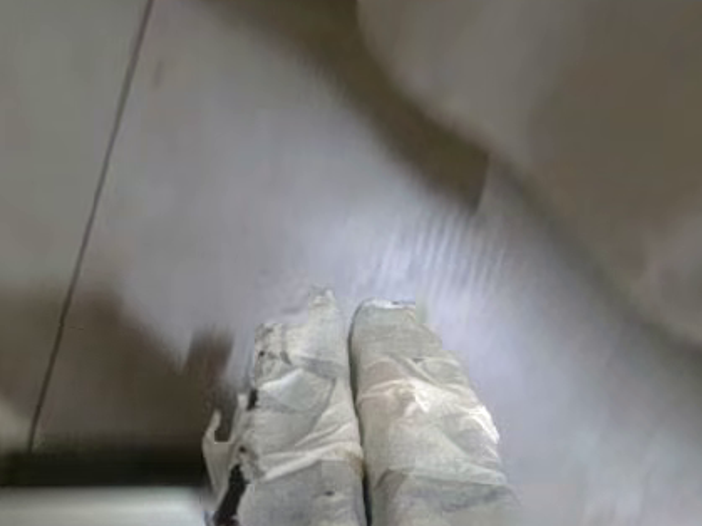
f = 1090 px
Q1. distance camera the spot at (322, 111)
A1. ~67.0 cm.

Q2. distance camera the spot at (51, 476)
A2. ~45.3 cm.

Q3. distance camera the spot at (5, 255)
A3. ~65.4 cm.

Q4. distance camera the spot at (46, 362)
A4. ~66.9 cm.

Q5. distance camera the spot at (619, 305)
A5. ~72.5 cm.

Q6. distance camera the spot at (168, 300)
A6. ~68.0 cm.

